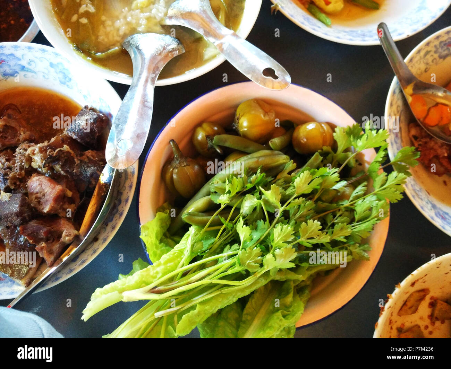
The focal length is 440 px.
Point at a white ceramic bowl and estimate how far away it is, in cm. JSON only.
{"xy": [286, 109], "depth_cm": 40.1}
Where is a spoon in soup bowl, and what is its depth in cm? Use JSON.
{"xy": [139, 97], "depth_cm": 34.8}
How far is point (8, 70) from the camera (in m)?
0.399
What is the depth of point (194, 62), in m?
0.400
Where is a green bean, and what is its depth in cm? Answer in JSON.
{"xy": [222, 175], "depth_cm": 36.5}
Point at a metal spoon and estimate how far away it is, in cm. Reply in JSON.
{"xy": [85, 227], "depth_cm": 37.4}
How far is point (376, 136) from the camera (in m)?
0.344
